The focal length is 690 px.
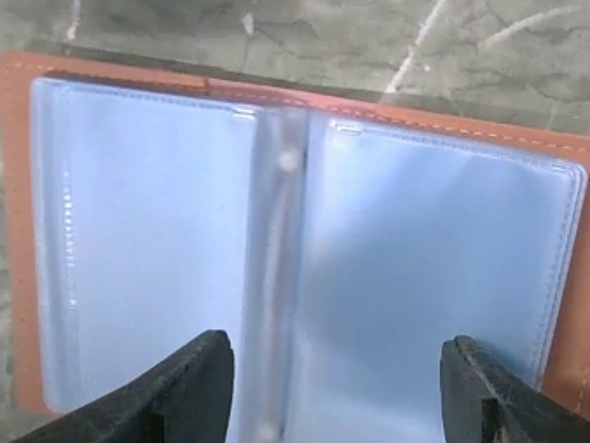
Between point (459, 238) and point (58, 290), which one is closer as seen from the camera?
point (459, 238)

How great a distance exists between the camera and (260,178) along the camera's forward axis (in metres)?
0.163

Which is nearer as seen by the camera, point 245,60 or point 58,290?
point 245,60

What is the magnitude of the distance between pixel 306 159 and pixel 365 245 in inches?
0.95

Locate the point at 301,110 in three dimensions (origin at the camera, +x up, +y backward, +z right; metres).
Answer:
(0.025, -0.159, 0.002)

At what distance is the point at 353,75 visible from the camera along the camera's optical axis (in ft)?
0.512

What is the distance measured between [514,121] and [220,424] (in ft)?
0.301

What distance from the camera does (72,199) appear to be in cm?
18.0

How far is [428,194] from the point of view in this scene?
147 millimetres

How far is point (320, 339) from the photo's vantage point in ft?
0.545

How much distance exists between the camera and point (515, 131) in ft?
0.470

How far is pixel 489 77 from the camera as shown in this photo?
0.144 meters

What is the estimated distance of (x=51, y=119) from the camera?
0.175 m

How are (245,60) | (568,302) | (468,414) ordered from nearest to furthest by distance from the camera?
1. (468,414)
2. (568,302)
3. (245,60)

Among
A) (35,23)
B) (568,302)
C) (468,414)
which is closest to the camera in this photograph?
(468,414)

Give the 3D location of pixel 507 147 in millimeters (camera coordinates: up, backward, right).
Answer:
(16, -142, 45)

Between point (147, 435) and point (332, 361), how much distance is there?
7.1 centimetres

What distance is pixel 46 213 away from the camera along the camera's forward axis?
0.608 ft

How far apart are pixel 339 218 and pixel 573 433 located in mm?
82

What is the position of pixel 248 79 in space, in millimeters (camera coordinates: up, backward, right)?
(33, -166, -11)

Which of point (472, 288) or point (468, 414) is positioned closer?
point (468, 414)

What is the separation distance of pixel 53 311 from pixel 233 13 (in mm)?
95

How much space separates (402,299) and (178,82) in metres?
0.075
